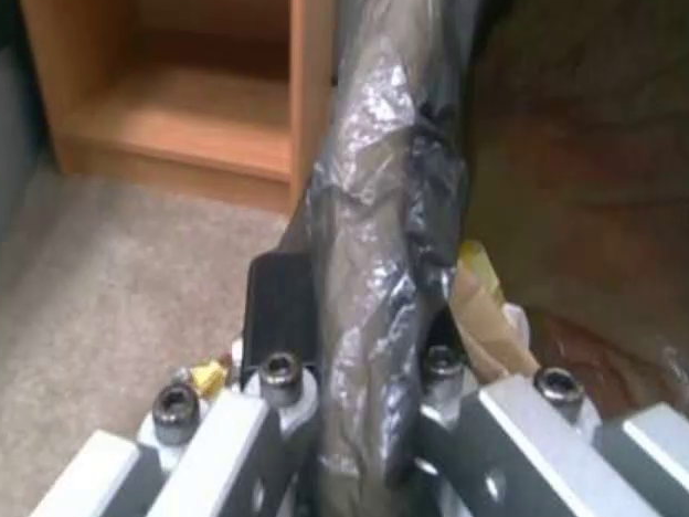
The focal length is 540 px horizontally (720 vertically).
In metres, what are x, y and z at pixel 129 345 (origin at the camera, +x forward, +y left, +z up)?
(0.643, 0.267, -0.081)

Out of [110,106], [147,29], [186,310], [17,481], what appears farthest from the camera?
[147,29]

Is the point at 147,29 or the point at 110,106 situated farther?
the point at 147,29

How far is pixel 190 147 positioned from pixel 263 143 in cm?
10.9

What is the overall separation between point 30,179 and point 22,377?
288 mm

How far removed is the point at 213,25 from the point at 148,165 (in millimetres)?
296

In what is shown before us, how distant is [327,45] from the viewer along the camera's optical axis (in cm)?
88.3

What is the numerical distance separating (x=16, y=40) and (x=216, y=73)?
31.1 centimetres

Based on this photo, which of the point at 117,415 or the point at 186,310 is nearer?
the point at 117,415

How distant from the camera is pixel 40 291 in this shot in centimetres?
67.2

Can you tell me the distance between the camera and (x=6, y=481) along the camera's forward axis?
1.730ft

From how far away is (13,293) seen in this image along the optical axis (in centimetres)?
66.4

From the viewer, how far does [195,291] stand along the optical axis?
0.703 m

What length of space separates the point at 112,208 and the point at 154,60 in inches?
9.32

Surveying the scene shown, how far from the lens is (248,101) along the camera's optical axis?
85.2 centimetres

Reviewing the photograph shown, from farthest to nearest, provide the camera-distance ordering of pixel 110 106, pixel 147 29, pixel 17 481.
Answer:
pixel 147 29 > pixel 110 106 > pixel 17 481

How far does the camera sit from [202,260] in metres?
0.735

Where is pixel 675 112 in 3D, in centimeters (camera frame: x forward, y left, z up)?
(21.3, -12.3, 4.1)

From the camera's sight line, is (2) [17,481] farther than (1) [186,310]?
No

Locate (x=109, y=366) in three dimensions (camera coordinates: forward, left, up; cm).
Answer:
(62.3, 28.3, -9.8)

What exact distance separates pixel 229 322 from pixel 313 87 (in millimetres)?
287

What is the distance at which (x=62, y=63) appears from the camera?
746 mm

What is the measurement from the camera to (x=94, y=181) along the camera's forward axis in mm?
800
